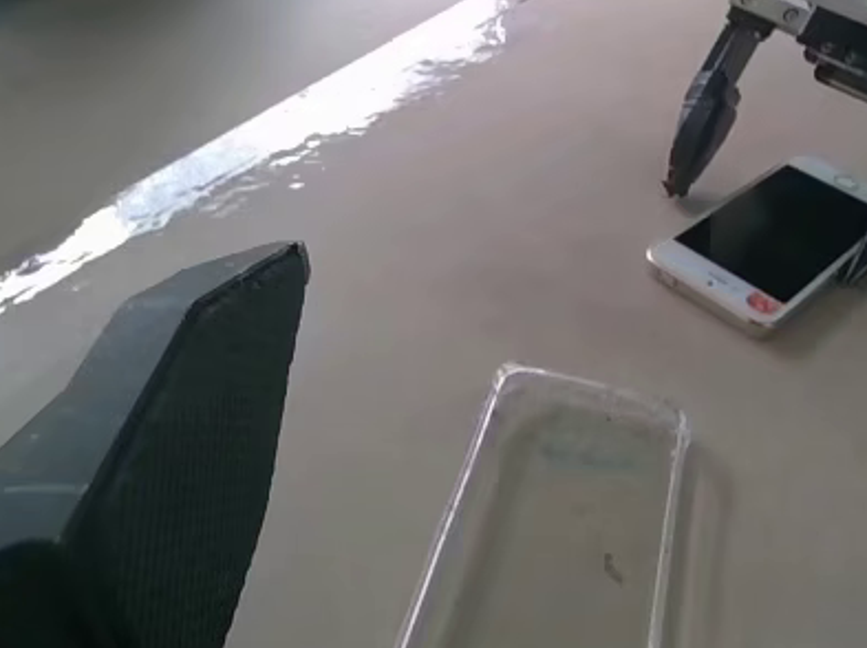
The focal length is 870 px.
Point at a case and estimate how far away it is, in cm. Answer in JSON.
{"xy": [546, 560], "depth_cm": 20.1}
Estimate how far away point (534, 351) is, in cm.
25.5
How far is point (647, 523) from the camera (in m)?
0.213
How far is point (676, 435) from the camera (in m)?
0.237
